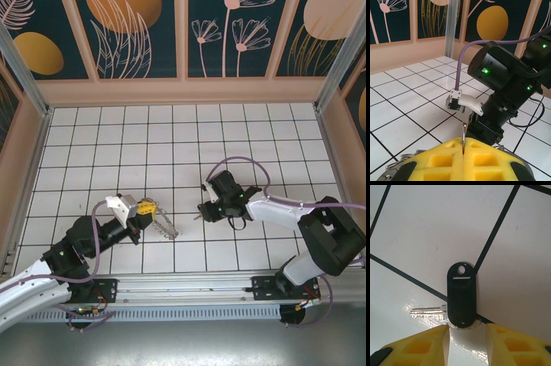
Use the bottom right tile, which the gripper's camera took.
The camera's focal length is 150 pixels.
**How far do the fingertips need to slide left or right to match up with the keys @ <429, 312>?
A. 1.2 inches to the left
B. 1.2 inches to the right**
A

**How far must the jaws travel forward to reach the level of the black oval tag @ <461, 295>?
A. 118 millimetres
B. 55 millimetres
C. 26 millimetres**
C

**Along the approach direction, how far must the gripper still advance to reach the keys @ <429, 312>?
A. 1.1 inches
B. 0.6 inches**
A

